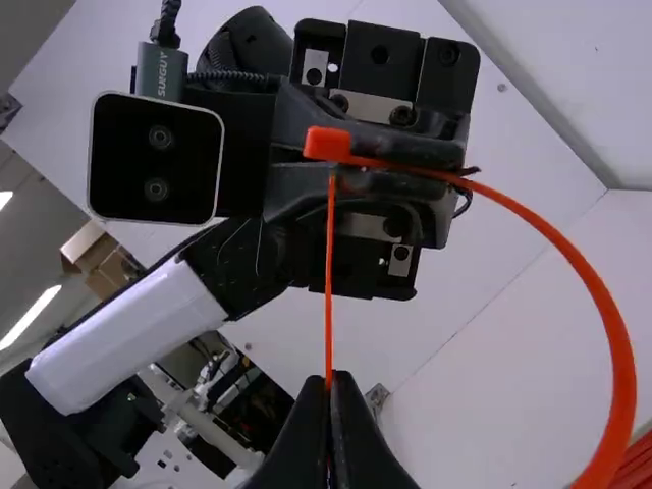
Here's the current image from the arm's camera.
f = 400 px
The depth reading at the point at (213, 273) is 9.9in.
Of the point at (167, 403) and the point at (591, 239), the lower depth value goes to the point at (591, 239).
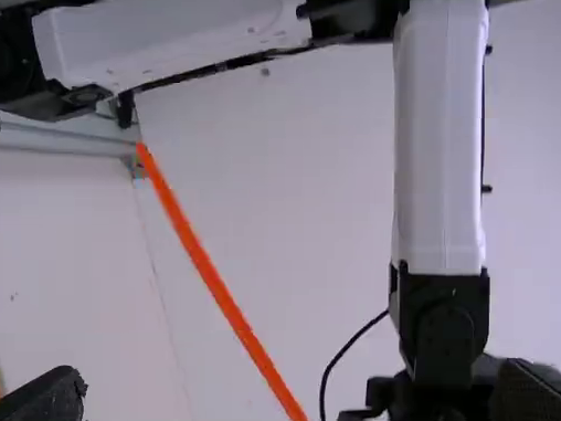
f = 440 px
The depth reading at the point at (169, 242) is 33.2in.
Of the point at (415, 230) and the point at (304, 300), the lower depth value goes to the point at (415, 230).
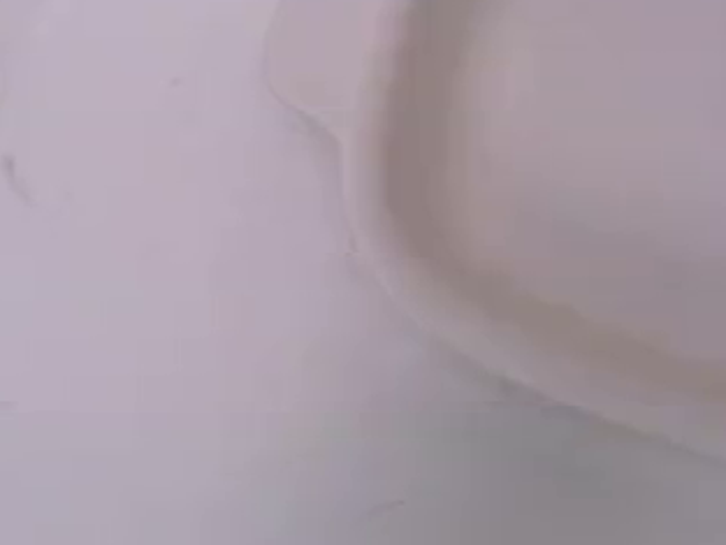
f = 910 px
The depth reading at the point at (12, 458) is 9.7in.
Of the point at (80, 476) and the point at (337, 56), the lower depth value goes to the point at (337, 56).
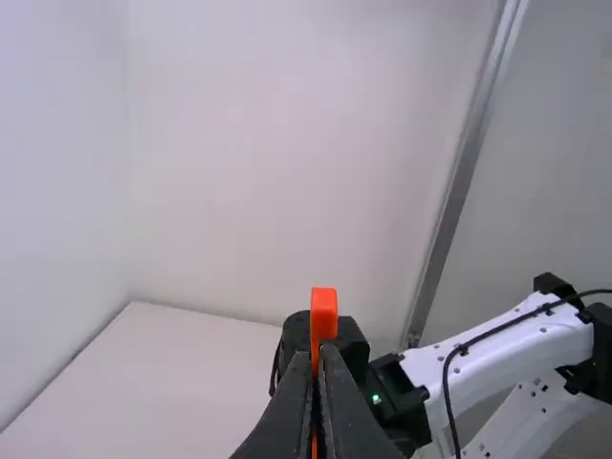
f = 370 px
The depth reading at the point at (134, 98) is 33.7in.
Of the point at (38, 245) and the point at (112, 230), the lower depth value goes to the point at (38, 245).
